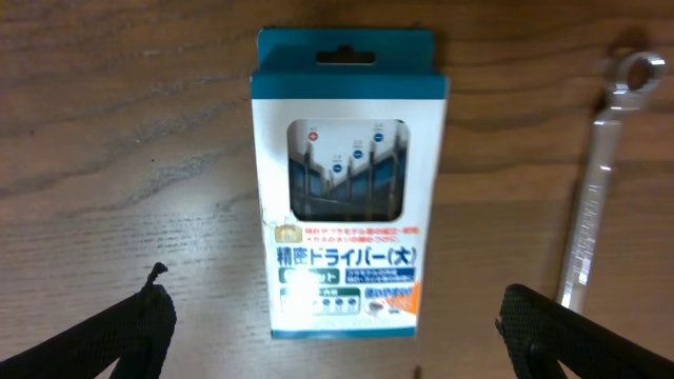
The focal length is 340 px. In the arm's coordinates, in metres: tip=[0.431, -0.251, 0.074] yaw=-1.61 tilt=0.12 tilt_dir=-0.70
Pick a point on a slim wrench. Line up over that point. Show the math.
Slim wrench: at (600, 180)
Going straight down, the gripper lands at: (324, 223)
Error right in the picture ≈ 0.140 m
Error up in the picture ≈ 0.012 m
Picture right, in the arm's axes = (cos(yaw), sin(yaw)) = (cos(-1.61), sin(-1.61)) = (-0.039, -0.999)
Picture up, in the arm's axes = (-sin(yaw), cos(yaw)) = (0.999, -0.039)
Move = error right × picture right + error up × picture up = 0.140 × (-0.039, -0.999) + 0.012 × (0.999, -0.039) = (0.007, -0.140) m
Target = tip + move = (0.431, -0.251) + (0.007, -0.140) = (0.438, -0.391) m
Distance to move = √(0.007² + (-0.140)²) = 0.140 m
Already lined up (within 0.02 m)? 0.140 ≥ 0.02, so no
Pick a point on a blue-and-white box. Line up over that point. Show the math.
Blue-and-white box: at (348, 180)
Going straight down, the gripper lands at: (324, 223)
Error right in the picture ≈ 0.010 m
Error up in the picture ≈ 0.018 m
Picture right, in the arm's axes = (cos(yaw), sin(yaw)) = (cos(-1.61), sin(-1.61)) = (-0.039, -0.999)
Picture up, in the arm's axes = (-sin(yaw), cos(yaw)) = (0.999, -0.039)
Move = error right × picture right + error up × picture up = 0.010 × (-0.039, -0.999) + 0.018 × (0.999, -0.039) = (0.018, -0.011) m
Target = tip + move = (0.431, -0.251) + (0.018, -0.011) = (0.449, -0.262) m
Distance to move = √(0.018² + (-0.011)²) = 0.021 m
Already lined up (within 0.02 m)? 0.021 ≥ 0.02, so no
